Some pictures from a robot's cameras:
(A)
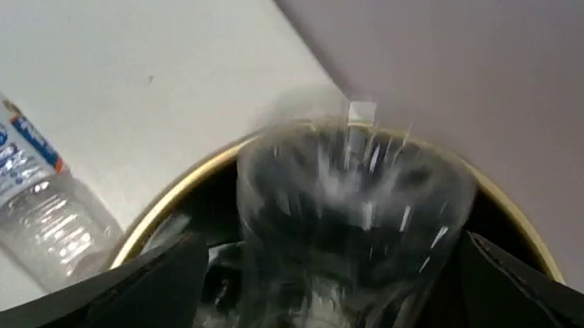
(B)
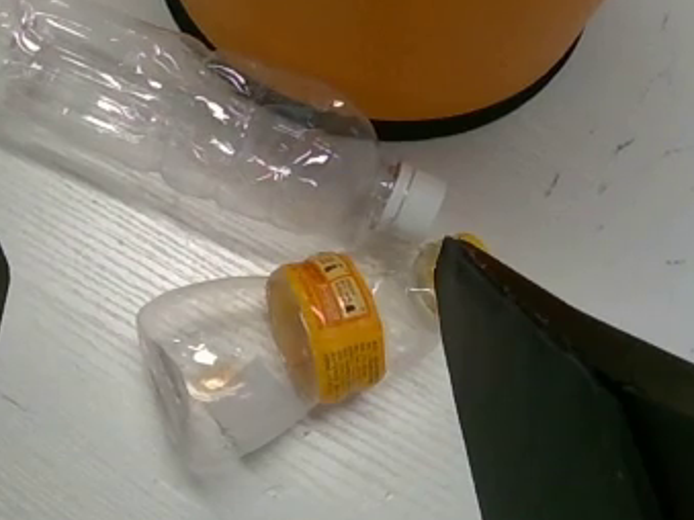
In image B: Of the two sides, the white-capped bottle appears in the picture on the left.
